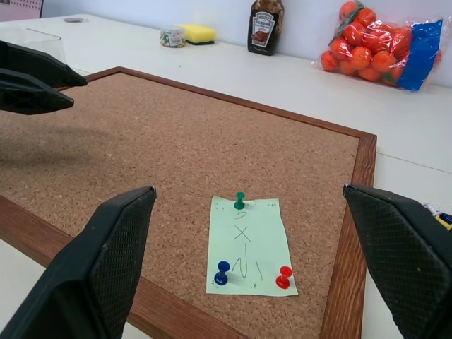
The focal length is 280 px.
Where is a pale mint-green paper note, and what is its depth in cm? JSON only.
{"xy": [247, 238], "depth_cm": 18.2}
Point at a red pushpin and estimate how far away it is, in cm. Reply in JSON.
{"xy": [283, 282], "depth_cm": 15.9}
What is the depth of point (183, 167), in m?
0.243
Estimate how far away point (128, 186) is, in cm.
21.7
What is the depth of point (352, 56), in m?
0.579
